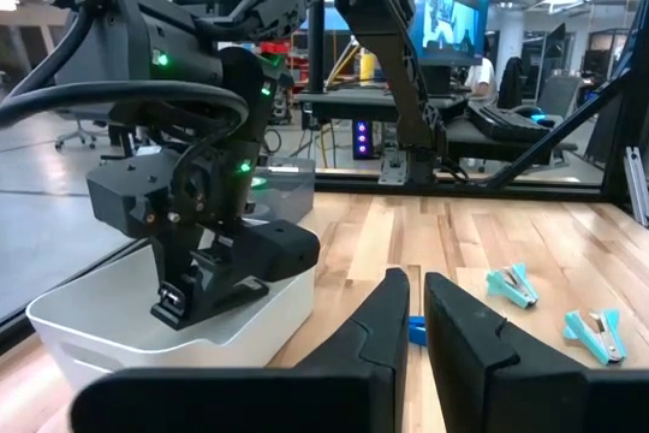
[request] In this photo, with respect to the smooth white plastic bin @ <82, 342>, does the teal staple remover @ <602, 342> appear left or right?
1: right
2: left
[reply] 1
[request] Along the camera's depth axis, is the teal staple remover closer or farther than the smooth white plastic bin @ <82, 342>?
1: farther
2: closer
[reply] 1
